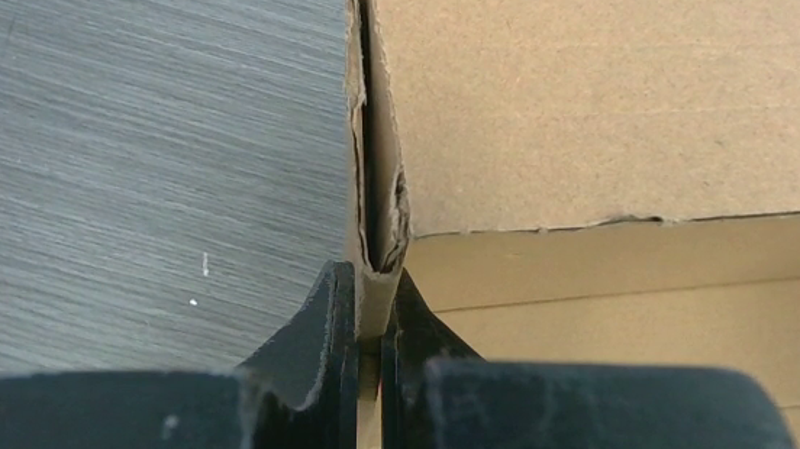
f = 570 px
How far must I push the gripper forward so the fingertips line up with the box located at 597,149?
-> 0.7cm
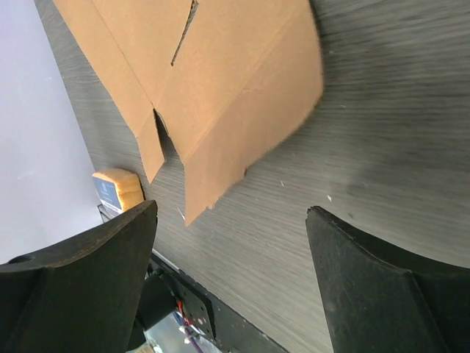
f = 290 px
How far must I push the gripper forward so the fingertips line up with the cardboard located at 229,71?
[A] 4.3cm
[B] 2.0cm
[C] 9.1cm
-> [C]
